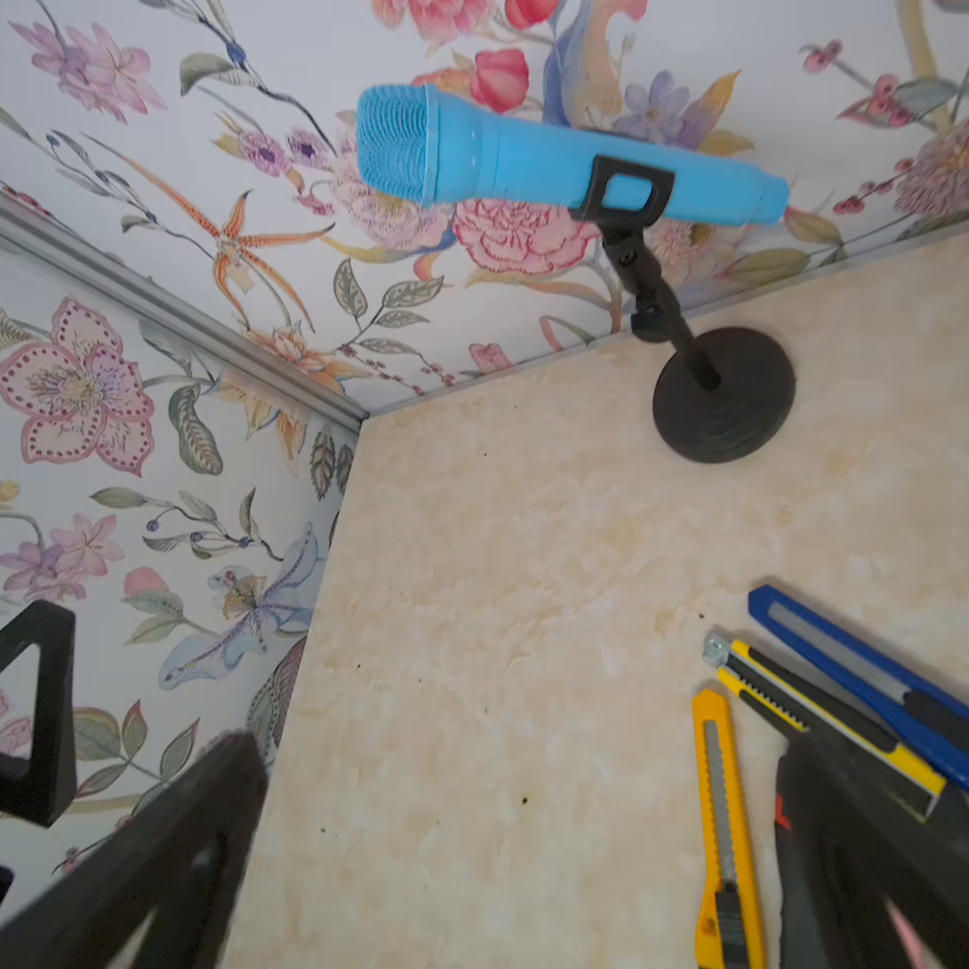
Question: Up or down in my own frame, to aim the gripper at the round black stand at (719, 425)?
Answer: down

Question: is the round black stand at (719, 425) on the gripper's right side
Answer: yes

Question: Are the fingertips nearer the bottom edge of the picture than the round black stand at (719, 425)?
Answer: yes

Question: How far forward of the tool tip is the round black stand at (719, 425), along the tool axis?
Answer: 33.3 centimeters

